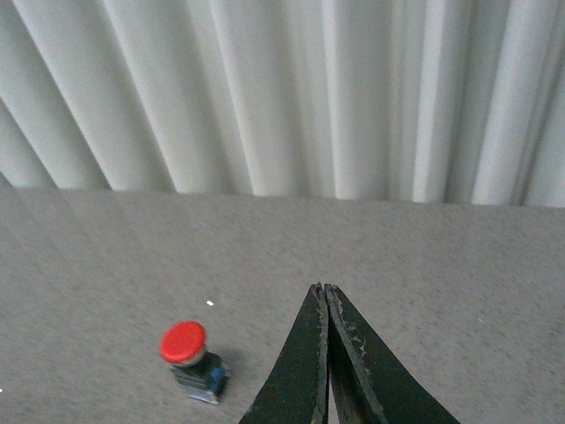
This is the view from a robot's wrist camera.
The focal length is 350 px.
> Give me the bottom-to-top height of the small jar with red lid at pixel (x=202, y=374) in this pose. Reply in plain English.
As it sits, the small jar with red lid at pixel (x=202, y=374) is 3.1 inches tall.
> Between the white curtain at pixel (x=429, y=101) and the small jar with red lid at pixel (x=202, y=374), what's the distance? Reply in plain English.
The estimated distance from the small jar with red lid at pixel (x=202, y=374) to the white curtain at pixel (x=429, y=101) is 15.9 inches.
